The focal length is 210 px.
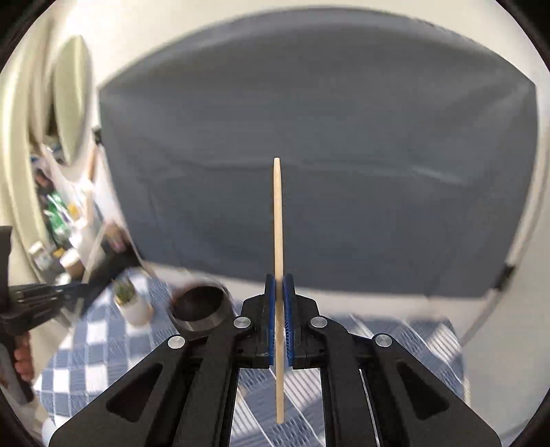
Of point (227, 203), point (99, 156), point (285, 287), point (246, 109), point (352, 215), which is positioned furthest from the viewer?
point (99, 156)

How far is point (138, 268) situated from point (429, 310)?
3.083ft

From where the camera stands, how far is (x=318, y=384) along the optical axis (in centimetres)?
30.1

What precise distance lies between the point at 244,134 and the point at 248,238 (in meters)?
0.219

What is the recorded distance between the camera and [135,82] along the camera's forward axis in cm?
33.6

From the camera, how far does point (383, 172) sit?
0.318m

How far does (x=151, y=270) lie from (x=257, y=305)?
0.723m

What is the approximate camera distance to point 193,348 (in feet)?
0.224

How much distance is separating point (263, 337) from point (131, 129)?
0.571m

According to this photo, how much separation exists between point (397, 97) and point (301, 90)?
15.9cm

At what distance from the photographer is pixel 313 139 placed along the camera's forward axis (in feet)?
1.067

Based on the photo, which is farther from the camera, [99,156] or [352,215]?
[99,156]

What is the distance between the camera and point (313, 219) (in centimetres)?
39.8

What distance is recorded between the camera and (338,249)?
0.417m

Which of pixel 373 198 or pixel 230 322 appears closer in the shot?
pixel 230 322

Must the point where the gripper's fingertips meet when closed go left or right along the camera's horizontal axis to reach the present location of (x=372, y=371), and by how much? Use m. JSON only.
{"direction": "right", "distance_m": 0.033}

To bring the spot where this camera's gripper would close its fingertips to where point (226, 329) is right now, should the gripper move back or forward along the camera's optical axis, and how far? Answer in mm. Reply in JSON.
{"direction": "back", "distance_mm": 55}

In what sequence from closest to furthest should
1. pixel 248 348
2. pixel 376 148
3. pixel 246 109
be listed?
pixel 248 348, pixel 376 148, pixel 246 109

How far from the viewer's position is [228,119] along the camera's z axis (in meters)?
0.343

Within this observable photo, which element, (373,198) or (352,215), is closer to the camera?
(373,198)

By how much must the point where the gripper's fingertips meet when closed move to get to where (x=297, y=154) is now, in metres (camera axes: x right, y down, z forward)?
(0.037, -0.163, 0.217)

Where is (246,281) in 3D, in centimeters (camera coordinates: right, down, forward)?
(-7.4, 13.8, 54.1)

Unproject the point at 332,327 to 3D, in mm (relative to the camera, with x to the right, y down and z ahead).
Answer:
(22, 38, 74)

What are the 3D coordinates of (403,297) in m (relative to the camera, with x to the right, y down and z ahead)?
(0.319, 0.169, 0.437)

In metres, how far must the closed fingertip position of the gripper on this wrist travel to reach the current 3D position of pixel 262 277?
0.396

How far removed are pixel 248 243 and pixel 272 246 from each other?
0.057 meters

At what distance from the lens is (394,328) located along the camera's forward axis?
367mm
